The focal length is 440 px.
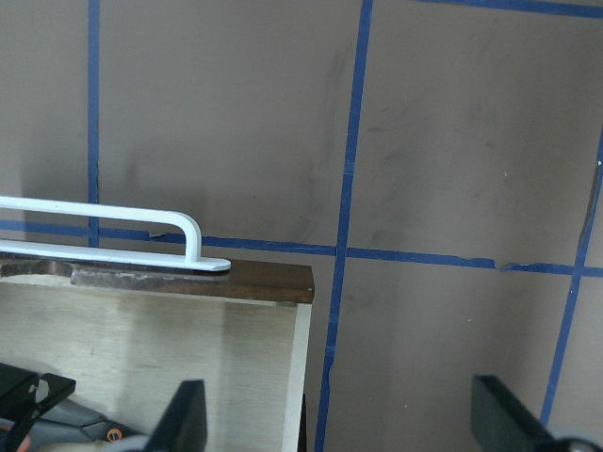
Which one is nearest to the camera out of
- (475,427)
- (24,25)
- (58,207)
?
(475,427)

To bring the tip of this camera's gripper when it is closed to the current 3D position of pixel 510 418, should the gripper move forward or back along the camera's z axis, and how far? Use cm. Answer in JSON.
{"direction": "back", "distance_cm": 4.3}

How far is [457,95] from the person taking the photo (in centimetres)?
40.1

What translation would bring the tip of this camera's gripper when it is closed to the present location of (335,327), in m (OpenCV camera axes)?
(0.019, 0.047, 0.288)

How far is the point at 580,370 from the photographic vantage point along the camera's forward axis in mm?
458

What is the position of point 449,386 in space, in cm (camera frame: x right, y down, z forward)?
(15.2, 17.4, 46.2)

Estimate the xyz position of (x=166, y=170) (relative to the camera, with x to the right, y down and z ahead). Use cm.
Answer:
(-13.4, -5.0, 41.4)

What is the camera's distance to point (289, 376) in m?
0.30

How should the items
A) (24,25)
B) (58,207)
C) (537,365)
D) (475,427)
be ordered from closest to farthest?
(475,427) → (58,207) → (24,25) → (537,365)

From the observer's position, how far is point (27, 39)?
1.278ft

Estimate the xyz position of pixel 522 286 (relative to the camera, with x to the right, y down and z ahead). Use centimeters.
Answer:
(21.7, 6.4, 43.9)

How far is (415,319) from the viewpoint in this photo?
44.6 centimetres

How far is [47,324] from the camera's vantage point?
0.32 meters

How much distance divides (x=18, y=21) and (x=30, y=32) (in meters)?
0.01

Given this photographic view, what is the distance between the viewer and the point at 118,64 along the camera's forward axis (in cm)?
39.4

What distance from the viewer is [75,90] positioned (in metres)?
0.40

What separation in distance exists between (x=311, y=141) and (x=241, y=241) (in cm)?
11.8

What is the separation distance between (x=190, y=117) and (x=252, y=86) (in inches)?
2.51

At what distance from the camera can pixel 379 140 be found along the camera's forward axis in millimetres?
409

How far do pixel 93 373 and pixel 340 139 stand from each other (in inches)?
11.14

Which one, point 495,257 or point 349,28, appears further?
point 495,257

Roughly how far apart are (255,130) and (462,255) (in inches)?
9.28

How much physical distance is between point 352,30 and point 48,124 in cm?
29.4

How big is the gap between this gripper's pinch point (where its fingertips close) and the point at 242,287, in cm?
10.5

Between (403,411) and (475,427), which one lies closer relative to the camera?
(475,427)

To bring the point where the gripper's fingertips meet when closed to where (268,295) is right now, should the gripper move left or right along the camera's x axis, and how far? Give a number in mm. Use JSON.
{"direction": "left", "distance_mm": 32}
